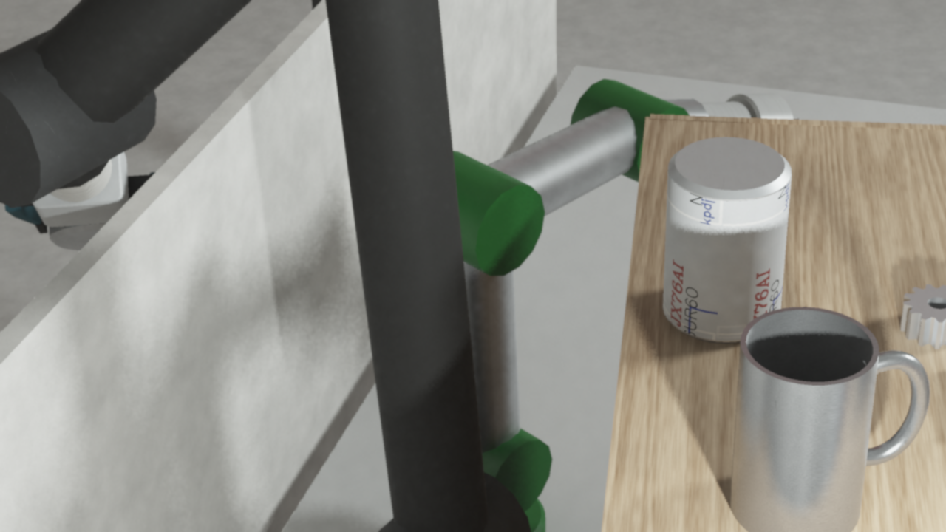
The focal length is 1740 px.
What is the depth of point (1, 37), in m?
4.563
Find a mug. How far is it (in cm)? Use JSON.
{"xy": [811, 423], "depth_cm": 88.0}
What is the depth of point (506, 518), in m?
1.416
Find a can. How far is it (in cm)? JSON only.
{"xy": [724, 236], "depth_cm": 103.9}
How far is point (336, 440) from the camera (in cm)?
182.0
